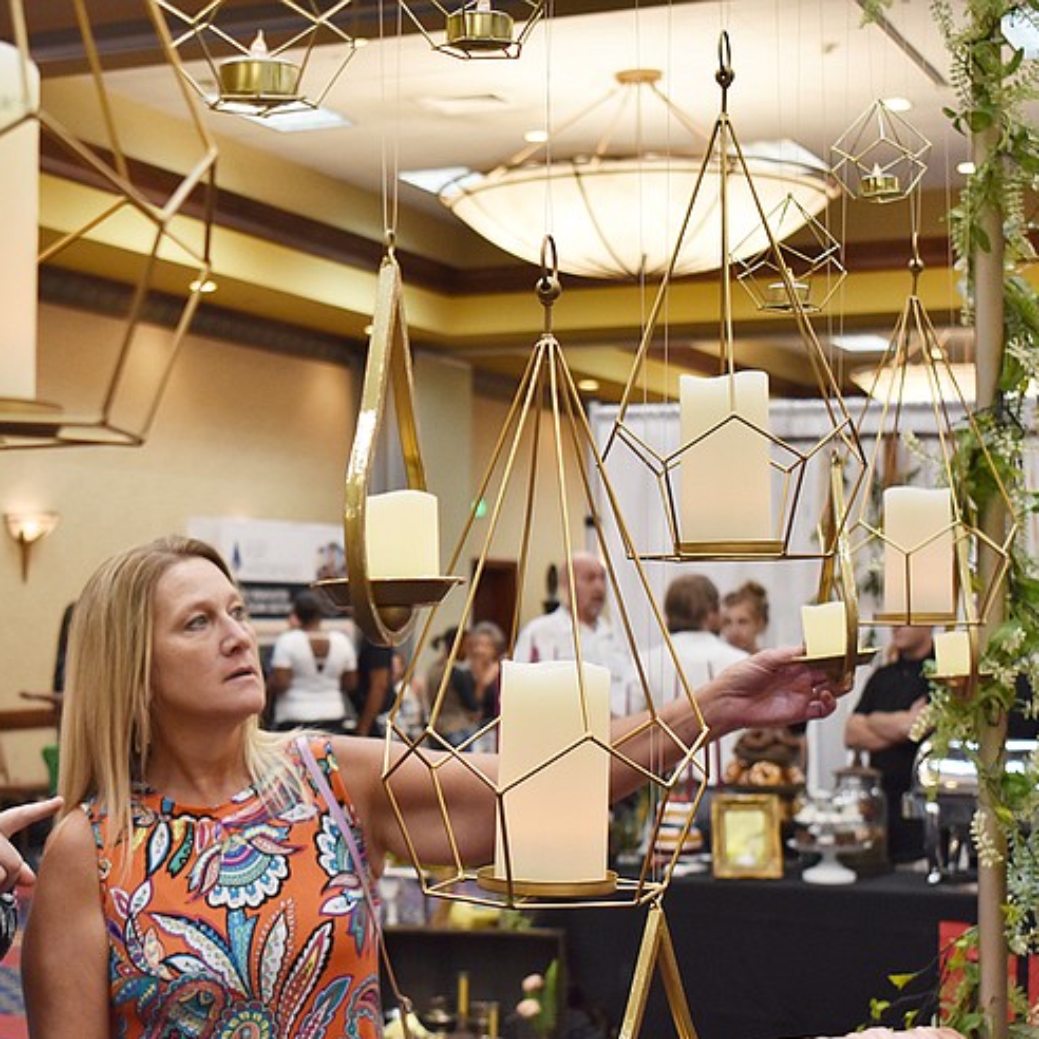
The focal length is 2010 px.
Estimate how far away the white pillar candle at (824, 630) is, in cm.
215.8
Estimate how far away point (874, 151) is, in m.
4.04
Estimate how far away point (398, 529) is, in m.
1.64
